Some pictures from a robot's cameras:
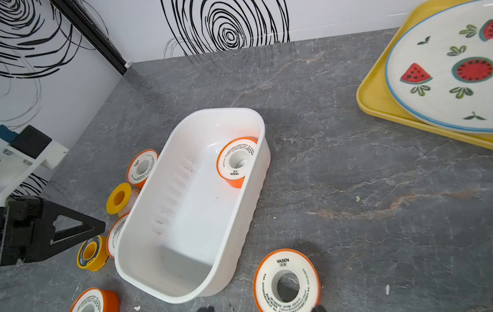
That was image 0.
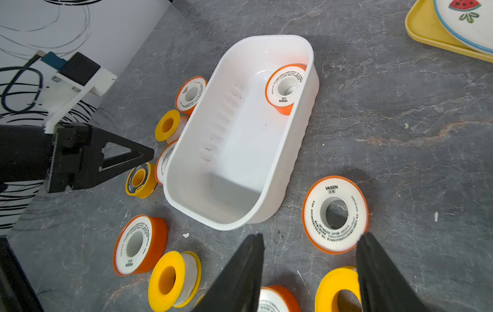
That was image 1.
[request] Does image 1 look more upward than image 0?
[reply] no
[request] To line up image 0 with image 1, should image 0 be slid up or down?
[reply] up
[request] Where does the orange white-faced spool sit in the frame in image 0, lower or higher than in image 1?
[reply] lower
